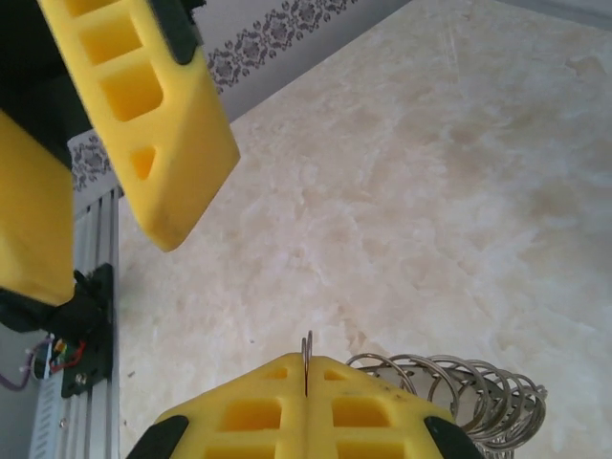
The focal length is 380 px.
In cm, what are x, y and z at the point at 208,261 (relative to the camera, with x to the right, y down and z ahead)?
(-12.9, 3.7, 49.8)

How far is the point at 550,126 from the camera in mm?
391

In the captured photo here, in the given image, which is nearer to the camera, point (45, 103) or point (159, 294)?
point (45, 103)

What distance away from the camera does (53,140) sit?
0.402 ft

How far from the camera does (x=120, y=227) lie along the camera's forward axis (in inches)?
25.47

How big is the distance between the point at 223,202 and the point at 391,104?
0.917 ft

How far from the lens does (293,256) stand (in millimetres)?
440

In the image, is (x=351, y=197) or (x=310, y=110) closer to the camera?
(x=351, y=197)

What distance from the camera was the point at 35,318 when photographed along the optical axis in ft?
1.422

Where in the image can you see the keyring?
(307, 346)

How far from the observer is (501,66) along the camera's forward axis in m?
0.475

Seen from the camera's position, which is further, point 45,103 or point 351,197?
point 351,197

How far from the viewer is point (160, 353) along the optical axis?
440mm

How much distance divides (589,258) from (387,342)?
178 mm

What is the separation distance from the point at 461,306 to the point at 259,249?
246 millimetres

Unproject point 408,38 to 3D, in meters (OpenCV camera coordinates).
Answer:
(0.166, -0.315, 0.604)

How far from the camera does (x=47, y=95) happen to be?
0.383ft

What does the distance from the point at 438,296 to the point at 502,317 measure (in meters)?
0.054
